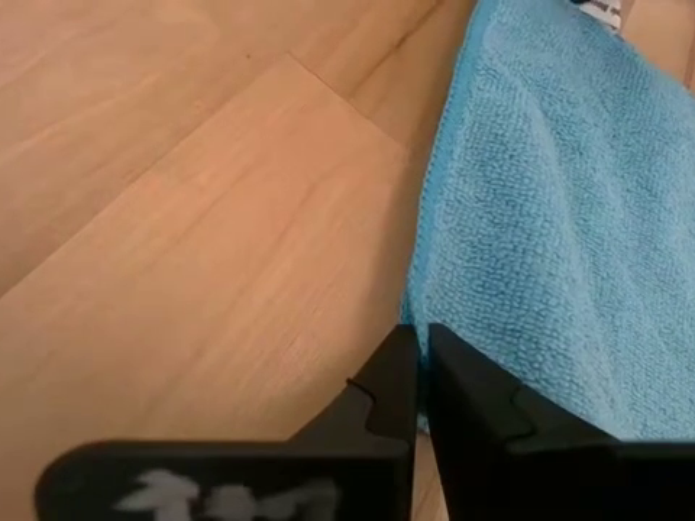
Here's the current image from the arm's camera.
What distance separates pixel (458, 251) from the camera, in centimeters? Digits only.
12.6
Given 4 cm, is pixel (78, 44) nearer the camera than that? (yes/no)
no
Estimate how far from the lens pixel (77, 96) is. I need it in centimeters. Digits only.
10.2
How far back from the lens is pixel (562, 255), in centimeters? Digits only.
13.5
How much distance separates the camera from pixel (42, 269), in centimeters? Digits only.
8.8
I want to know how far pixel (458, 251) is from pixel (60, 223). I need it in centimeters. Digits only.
9.1
